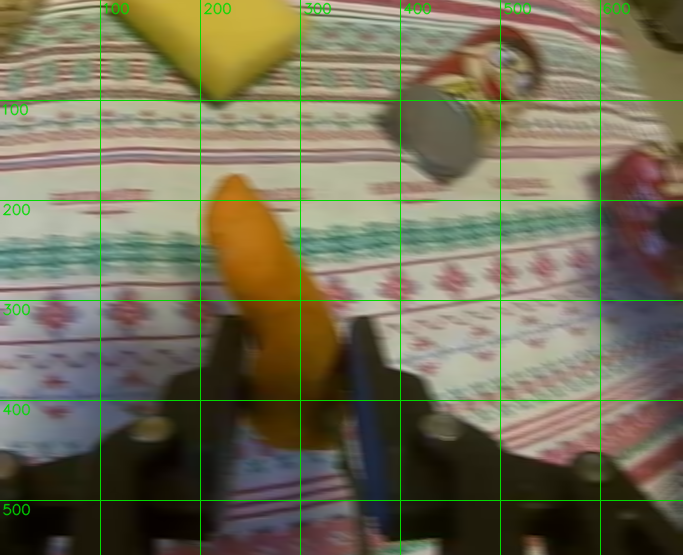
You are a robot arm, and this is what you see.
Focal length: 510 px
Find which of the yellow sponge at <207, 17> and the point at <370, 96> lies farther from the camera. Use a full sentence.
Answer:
In terms of distance to the camera, between the yellow sponge at <207, 17> and the point at <370, 96> the larger belongs to the point at <370, 96>.
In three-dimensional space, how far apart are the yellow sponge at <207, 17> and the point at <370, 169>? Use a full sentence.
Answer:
The 3D distance between the yellow sponge at <207, 17> and the point at <370, 169> comes to 103 millimetres.
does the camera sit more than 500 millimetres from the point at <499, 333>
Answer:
nope
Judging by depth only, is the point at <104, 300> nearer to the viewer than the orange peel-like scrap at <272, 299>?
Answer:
nope
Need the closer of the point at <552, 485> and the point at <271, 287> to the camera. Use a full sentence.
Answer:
Comparing the point at <552, 485> and the point at <271, 287>, the smaller distance from the camera belongs to the point at <552, 485>.
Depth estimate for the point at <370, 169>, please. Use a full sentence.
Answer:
Looking through the camera, the point at <370, 169> is about 234 millimetres away.
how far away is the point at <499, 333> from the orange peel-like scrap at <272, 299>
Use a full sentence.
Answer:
Measured in 3D, the distance from the orange peel-like scrap at <272, 299> to the point at <499, 333> is 144 millimetres.
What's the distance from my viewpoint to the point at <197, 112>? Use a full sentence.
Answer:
Looking through the camera, the point at <197, 112> is about 216 millimetres away.
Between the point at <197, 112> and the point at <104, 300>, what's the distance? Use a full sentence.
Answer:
In the real scene, the point at <197, 112> and the point at <104, 300> are separated by 97 millimetres, point to point.
